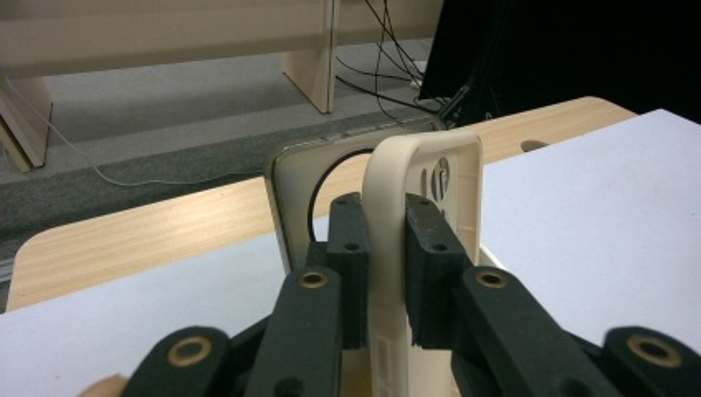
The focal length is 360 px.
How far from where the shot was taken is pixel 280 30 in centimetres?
145.5

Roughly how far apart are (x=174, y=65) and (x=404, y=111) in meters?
1.37

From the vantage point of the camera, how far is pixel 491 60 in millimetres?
1328

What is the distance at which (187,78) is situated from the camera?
1.99 m

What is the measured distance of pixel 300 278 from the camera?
0.07 m

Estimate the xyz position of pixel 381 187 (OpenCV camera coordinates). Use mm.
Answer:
(8, -3, 93)

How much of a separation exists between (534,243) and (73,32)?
1489 millimetres

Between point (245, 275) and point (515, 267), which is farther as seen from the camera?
point (515, 267)

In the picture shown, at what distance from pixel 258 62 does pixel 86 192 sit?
1.32 metres

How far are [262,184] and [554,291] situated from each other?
10.98 inches

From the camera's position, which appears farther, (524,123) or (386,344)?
(524,123)

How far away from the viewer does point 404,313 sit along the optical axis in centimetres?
9.5

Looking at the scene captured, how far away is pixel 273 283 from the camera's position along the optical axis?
25.5 cm

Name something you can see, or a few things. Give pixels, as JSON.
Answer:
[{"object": "beige phone case", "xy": [430, 176]}]

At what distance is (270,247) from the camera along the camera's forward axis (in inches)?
11.08

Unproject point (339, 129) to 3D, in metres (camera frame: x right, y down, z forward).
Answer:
(-0.047, -0.324, 1.684)

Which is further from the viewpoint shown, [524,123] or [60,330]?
[524,123]

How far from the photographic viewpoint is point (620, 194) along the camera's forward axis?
0.37m
